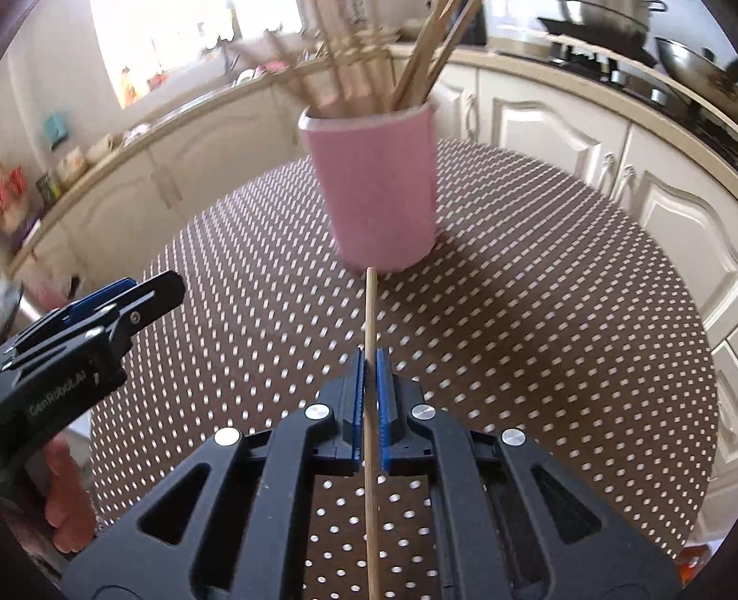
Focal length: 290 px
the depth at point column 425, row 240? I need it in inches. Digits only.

8

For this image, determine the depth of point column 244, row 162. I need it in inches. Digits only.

32

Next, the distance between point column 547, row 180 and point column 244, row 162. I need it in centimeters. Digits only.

87

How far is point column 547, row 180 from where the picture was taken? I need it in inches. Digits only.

10

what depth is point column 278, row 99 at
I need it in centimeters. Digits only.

71

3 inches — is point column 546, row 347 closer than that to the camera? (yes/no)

no

